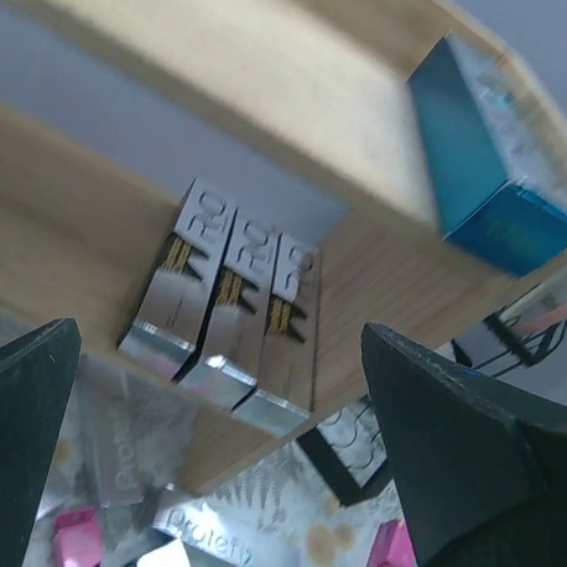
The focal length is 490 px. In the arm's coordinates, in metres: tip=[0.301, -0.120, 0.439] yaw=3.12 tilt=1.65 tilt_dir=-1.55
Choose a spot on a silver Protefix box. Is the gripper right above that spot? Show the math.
Silver Protefix box: pixel (162, 334)
Going straight down, the gripper lands at: (48, 519)
Gap right in the image: about 0.038 m
Gap up in the image: about 0.114 m
Image right, in the arm's axes = (cos(yaw), sin(yaw)) = (cos(3.12), sin(3.12)) = (-1.000, 0.022)
Image up, in the arm's axes = (-sin(yaw), cos(yaw)) = (-0.022, -1.000)
Move = gap right * image right + gap up * image up = 0.038 * (-1.000, 0.022) + 0.114 * (-0.022, -1.000) = (-0.041, -0.113) m
New position = tip + move = (0.301, -0.120) + (-0.041, -0.113) = (0.260, -0.233) m
Length of the move = sqrt((-0.041)^2 + (-0.113)^2) = 0.120 m
Lined up (within 0.02 m)? 0.120 >= 0.02, so no
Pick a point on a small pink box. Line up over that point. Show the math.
Small pink box: pixel (77, 529)
Going straight down, the gripper lands at: (48, 519)
Gap right in the image: about 0.060 m
Gap up in the image: about 0.050 m (measured in the arm's xy plane; from this camera angle, the point appears below the landing spot)
Image right, in the arm's axes = (cos(yaw), sin(yaw)) = (cos(3.12), sin(3.12)) = (-1.000, 0.022)
Image up, in the arm's axes = (-sin(yaw), cos(yaw)) = (-0.022, -1.000)
Move = gap right * image right + gap up * image up = 0.060 * (-1.000, 0.022) + 0.050 * (-0.022, -1.000) = (-0.061, -0.049) m
New position = tip + move = (0.301, -0.120) + (-0.061, -0.049) = (0.240, -0.169) m
Length of the move = sqrt((-0.061)^2 + (-0.049)^2) = 0.078 m
Lined up to begin with (within 0.02 m)? 0.078 >= 0.02, so no
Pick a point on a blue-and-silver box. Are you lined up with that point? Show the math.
Blue-and-silver box: pixel (509, 207)
Going straight down, the gripper lands at: (48, 519)
Gap right in the image: about 0.116 m
Gap up in the image: about 0.079 m
Image right, in the arm's axes = (cos(yaw), sin(yaw)) = (cos(3.12), sin(3.12)) = (-1.000, 0.022)
Image up, in the arm's axes = (-sin(yaw), cos(yaw)) = (-0.022, -1.000)
Move = gap right * image right + gap up * image up = 0.116 * (-1.000, 0.022) + 0.079 * (-0.022, -1.000) = (-0.118, -0.076) m
New position = tip + move = (0.301, -0.120) + (-0.118, -0.076) = (0.183, -0.196) m
Length of the move = sqrt((-0.118)^2 + (-0.076)^2) = 0.140 m
Lined up (within 0.02 m)? 0.140 >= 0.02, so no
